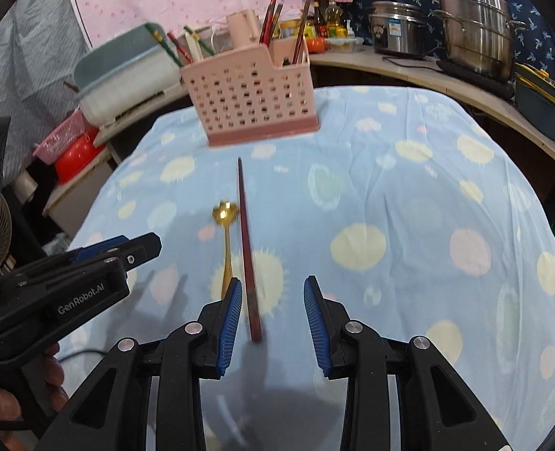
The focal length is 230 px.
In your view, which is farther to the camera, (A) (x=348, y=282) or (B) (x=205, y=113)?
(B) (x=205, y=113)

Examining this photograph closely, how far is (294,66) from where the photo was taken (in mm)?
251

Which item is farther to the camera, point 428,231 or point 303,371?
point 428,231

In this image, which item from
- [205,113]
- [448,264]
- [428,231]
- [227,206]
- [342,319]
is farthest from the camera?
[205,113]

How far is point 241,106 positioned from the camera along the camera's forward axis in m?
0.300

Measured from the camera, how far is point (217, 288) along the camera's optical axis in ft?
0.591

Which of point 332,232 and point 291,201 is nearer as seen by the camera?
point 332,232

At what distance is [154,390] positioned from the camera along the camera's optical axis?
123mm

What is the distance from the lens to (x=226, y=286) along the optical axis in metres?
0.180

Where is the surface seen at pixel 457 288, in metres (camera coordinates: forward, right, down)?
(0.132, 0.139, 0.048)

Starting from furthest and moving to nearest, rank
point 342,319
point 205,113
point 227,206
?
point 205,113 > point 227,206 > point 342,319

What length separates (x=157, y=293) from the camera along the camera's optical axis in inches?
7.34

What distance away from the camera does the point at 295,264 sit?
7.21 inches

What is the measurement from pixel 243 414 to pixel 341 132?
13.33 inches

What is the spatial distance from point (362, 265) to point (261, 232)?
0.094m

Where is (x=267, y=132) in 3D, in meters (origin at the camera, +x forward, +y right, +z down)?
(0.329, -0.015, -0.141)

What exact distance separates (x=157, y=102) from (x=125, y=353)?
72.0 cm

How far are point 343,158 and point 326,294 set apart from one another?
16.8cm

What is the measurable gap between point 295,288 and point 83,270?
0.140 meters

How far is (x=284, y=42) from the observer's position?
265mm

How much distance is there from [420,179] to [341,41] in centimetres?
88.1

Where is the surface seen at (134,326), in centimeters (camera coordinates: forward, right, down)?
(16.4, -13.0, 9.2)

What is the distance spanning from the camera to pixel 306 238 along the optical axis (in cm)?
19.8
